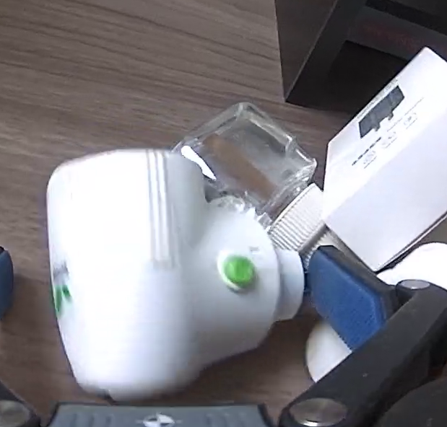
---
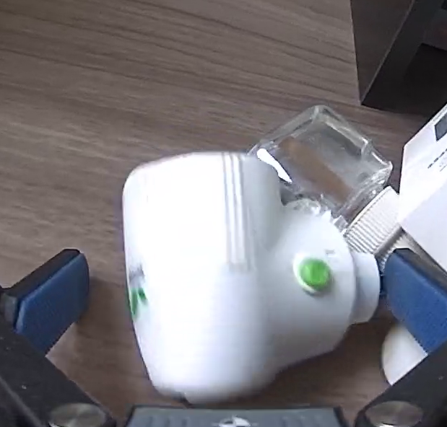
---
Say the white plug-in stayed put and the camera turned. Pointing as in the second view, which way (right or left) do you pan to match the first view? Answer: right
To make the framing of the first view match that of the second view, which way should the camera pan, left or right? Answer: left
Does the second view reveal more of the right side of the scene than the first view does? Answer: no
